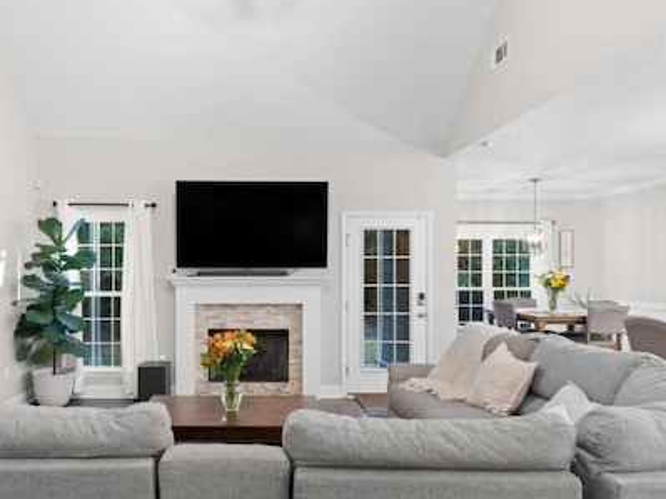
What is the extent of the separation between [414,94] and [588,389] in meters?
3.60

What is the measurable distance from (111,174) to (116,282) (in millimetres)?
1154

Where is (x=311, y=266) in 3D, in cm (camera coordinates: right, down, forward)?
(-24, 18, 597)

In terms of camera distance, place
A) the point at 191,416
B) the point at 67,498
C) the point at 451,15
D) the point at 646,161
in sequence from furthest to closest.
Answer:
the point at 646,161 → the point at 451,15 → the point at 191,416 → the point at 67,498

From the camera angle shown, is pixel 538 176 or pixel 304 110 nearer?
pixel 304 110

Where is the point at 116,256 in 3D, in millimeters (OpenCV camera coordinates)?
(-2335, 70, 5904)

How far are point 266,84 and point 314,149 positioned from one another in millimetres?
946

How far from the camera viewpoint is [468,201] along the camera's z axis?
9718mm

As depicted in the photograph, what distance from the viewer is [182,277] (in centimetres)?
575

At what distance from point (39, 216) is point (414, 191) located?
397cm

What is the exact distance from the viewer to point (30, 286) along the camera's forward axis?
4968 millimetres

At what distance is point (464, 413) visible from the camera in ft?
11.9

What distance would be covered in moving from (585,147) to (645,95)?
5.80 feet

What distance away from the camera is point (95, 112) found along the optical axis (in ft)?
18.3

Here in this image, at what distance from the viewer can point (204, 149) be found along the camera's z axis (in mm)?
5986

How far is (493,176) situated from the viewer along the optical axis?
7813 millimetres

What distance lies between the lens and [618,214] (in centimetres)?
962

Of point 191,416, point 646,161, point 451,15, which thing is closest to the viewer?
point 191,416

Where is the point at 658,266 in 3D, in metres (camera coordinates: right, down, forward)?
(4.50, 0.25, 8.78)

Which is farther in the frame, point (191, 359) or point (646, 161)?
point (646, 161)

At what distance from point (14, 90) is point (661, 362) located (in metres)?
5.43

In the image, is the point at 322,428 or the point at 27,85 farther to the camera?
the point at 27,85

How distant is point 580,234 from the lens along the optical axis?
9954mm
